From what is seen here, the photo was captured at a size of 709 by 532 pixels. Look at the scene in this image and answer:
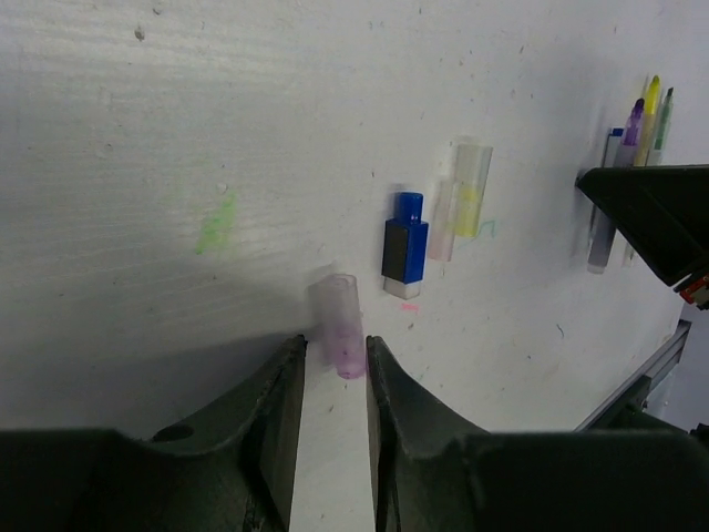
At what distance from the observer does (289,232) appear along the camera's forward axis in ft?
0.45

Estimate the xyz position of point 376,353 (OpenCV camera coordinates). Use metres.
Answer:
(0.004, 0.024, 0.125)

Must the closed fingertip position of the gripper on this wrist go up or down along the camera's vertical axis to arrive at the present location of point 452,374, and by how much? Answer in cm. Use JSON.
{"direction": "down", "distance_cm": 3.1}

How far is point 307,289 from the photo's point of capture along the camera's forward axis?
0.15 metres

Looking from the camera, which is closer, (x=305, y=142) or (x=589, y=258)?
(x=305, y=142)

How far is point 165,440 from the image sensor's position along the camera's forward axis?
0.07 metres

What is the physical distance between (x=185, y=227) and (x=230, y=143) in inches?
1.02

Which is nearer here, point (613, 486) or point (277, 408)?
point (613, 486)

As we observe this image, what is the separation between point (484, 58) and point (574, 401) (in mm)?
335

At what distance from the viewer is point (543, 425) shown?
355 mm

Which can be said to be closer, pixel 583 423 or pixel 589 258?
pixel 589 258

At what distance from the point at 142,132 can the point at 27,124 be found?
0.02 metres

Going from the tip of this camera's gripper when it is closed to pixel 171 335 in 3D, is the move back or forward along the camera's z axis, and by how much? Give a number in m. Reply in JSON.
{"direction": "back", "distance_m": 0.028}

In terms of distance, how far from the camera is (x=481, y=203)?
0.19 meters

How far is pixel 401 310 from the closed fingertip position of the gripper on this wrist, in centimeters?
4.6

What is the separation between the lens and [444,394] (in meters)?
0.23

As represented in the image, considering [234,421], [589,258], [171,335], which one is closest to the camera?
[234,421]

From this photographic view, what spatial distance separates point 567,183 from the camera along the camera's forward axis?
0.853 feet

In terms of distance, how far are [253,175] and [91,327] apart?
0.188ft

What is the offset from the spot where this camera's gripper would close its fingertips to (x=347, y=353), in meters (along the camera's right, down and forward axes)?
(0.003, 0.007, 0.017)

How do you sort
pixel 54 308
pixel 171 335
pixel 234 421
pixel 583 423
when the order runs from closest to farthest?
pixel 234 421 < pixel 54 308 < pixel 171 335 < pixel 583 423

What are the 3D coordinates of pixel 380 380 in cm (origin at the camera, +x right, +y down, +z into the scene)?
(0.4, 2.6, 10.3)

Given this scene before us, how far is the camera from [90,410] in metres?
0.11

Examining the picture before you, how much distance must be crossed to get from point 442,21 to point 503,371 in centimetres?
20.3

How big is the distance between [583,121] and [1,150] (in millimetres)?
270

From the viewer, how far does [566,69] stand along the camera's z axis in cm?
22.3

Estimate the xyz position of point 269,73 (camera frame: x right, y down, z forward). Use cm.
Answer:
(-2.5, -5.4, 11.9)
